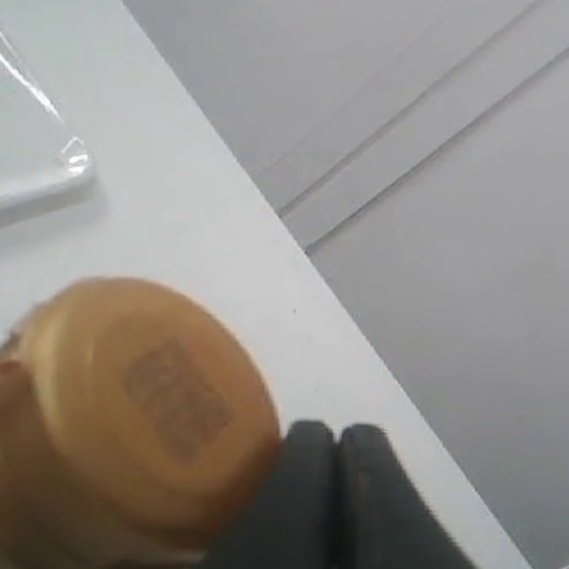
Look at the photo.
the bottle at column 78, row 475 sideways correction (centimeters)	left: 3
